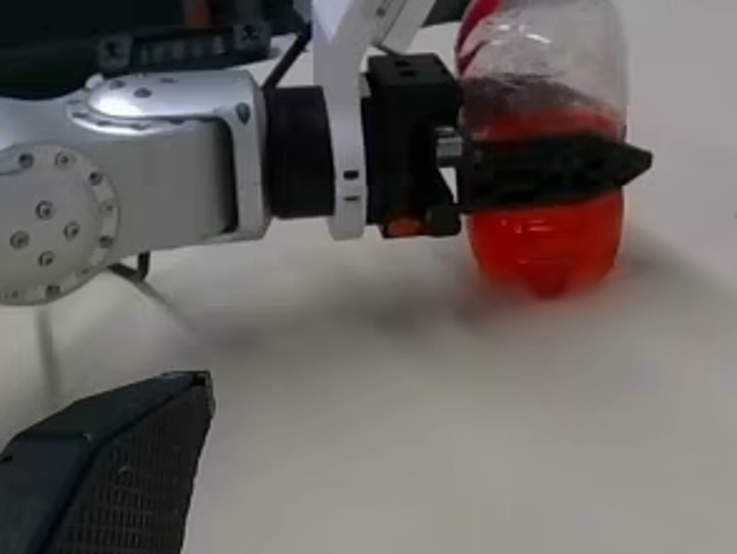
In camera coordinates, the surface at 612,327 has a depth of 39.5 centimeters.
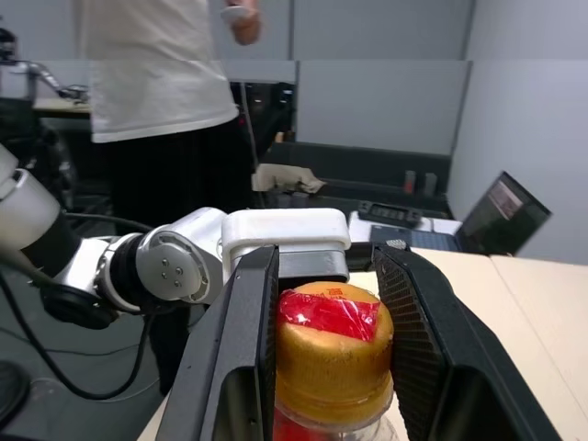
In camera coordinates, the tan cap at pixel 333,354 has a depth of 7.7 centimeters.
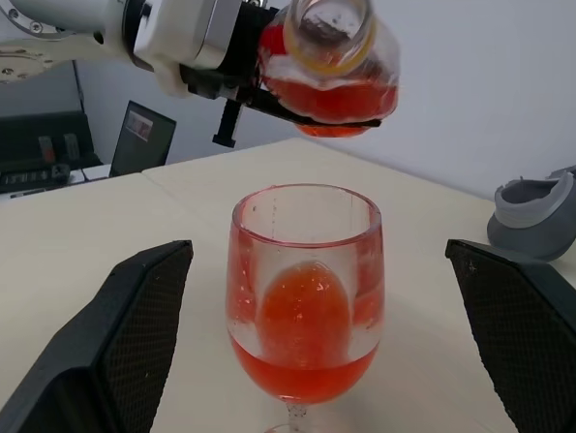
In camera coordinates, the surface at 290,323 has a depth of 15.2 centimeters.
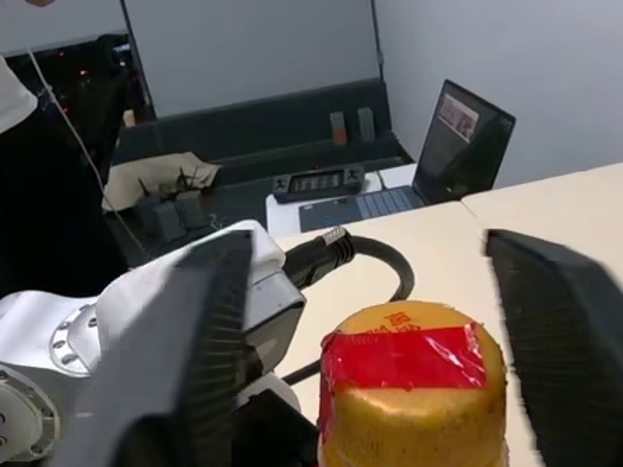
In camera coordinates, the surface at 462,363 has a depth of 8.9 centimeters.
